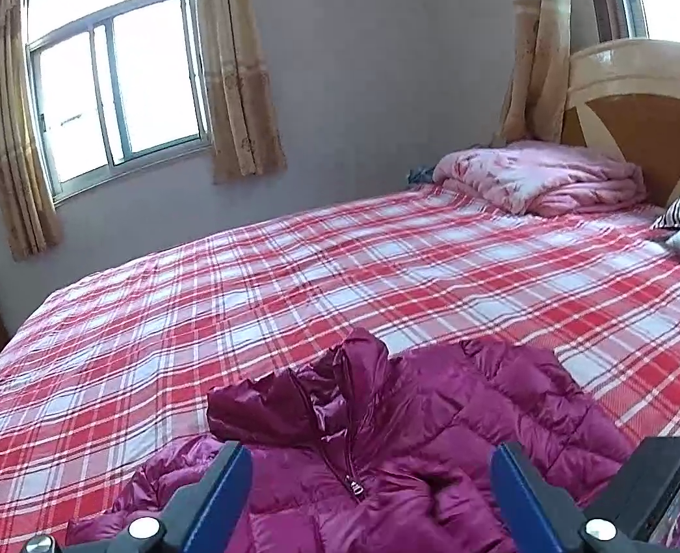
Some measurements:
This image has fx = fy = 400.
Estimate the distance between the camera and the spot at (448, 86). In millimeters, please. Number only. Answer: 2130
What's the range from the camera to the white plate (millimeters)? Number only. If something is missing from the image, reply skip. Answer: skip
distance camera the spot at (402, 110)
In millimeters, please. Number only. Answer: 2212
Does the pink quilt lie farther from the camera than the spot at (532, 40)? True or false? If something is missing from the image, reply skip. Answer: False.
